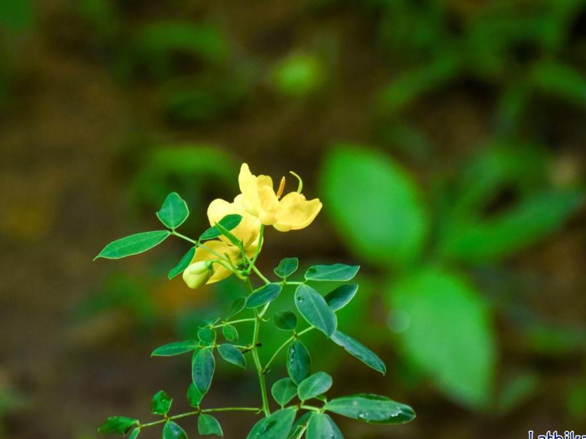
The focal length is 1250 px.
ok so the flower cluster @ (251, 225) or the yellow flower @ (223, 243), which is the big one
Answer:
The flower cluster
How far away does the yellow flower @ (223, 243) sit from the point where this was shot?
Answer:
~60.1 cm
